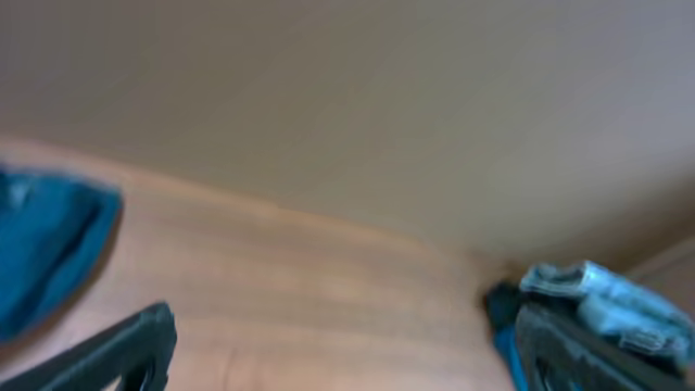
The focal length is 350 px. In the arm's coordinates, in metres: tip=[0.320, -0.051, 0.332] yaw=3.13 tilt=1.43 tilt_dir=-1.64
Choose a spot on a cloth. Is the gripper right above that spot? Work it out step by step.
Cloth: at (59, 213)
Spot straight below the gripper: below the picture
Error right in the picture ≈ -0.224 m
Error up in the picture ≈ 0.238 m
Picture right, in the arm's axes = (cos(yaw), sin(yaw)) = (cos(3.13), sin(3.13)) = (-1.000, 0.012)
Picture up, in the arm's axes = (-sin(yaw), cos(yaw)) = (-0.012, -1.000)
Move = error right × picture right + error up × picture up = -0.224 × (-1.000, 0.012) + 0.238 × (-0.012, -1.000) = (0.221, -0.241) m
Target = tip + move = (0.320, -0.051) + (0.221, -0.241) = (0.541, -0.292) m
Length of the move = √(0.221² + (-0.241)²) = 0.327 m
Lined up (within 0.02 m)? 0.327 ≥ 0.02, so no
